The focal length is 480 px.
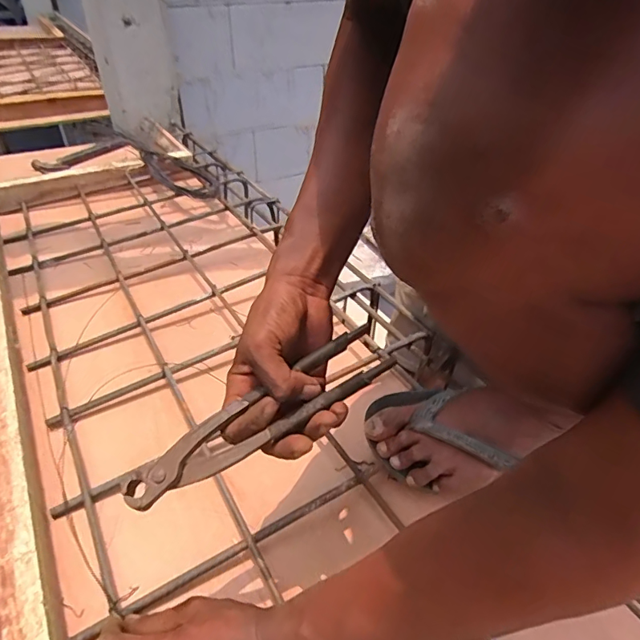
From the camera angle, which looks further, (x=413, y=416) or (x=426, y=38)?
(x=413, y=416)

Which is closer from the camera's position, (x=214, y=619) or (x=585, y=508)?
(x=585, y=508)

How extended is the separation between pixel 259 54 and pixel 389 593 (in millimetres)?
1988

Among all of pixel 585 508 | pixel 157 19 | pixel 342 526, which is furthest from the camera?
pixel 157 19

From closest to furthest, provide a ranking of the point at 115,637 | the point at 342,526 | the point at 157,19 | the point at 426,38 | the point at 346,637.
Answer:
the point at 426,38
the point at 346,637
the point at 115,637
the point at 342,526
the point at 157,19

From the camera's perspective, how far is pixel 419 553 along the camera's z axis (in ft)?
0.976

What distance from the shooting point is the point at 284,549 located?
0.489m

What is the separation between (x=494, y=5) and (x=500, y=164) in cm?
4.8

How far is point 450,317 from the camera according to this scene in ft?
0.717

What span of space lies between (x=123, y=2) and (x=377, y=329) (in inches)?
46.53

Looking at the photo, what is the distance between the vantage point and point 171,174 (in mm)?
1186

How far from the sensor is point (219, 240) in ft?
3.338

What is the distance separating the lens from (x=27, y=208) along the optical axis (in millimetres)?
1071

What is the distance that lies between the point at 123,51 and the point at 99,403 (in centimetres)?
126.6

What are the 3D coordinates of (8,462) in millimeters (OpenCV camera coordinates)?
(-321, 146, 490)

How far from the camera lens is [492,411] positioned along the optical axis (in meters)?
0.495

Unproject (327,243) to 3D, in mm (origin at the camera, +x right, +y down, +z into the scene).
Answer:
(6, -65, 401)

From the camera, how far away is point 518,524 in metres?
0.243

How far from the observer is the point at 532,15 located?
137mm

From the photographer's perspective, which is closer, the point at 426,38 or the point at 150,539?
the point at 426,38

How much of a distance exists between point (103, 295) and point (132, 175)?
1.517 ft

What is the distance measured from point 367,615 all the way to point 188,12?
70.18 inches

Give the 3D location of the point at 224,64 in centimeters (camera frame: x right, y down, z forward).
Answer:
(-35.3, -94.0, 175.1)
